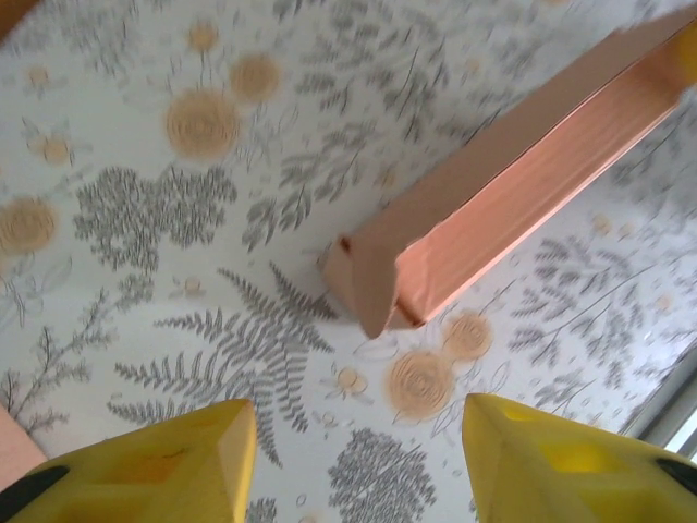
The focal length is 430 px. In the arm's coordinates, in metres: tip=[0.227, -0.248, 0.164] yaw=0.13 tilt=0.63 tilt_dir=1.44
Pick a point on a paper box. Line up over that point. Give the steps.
Paper box: pixel (461, 195)
Where the gripper would land: (310, 365)
Error right in the picture ≈ 0.034 m
Error up in the picture ≈ 0.057 m
Picture right, in the arm's axes = (cos(yaw), sin(yaw)) = (cos(0.13), sin(0.13)) = (0.992, 0.130)
Picture up, in the arm's axes = (-sin(yaw), cos(yaw)) = (-0.130, 0.992)
Move = error right · picture right + error up · picture up = 0.034 · (0.992, 0.130) + 0.057 · (-0.130, 0.992) = (0.026, 0.061) m
Target = tip + move = (0.227, -0.248) + (0.026, 0.061) = (0.253, -0.187) m
Length of the move = √(0.026² + 0.061²) = 0.066 m
Lined up before the move (within 0.02 m)? 0.066 ≥ 0.02, so no
